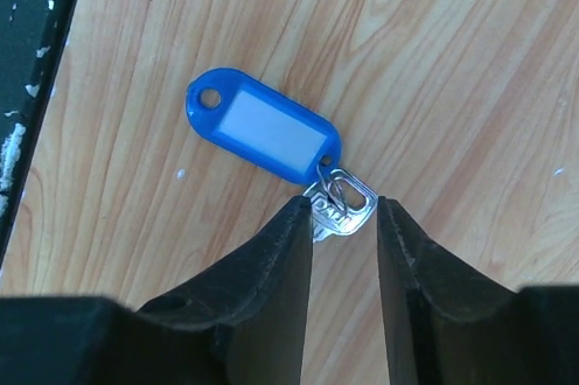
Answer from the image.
Which direction, left or right, must x grow across the image so that the blue tag at pixel <244, 116> gets a smaller x than the thin silver key at pixel <336, 219>?
(A) left
(B) right
=> (B)
If I'm looking into the lens and want the thin silver key at pixel <336, 219> moved next to the blue tag at pixel <244, 116>, do I move it to my left or right?
(A) right
(B) left
=> (A)
Taking the top-left corner as the origin, which would have the maximum y pixel coordinate, the thin silver key at pixel <336, 219> or the blue tag at pixel <244, 116>?
(A) the thin silver key
(B) the blue tag
=> (A)
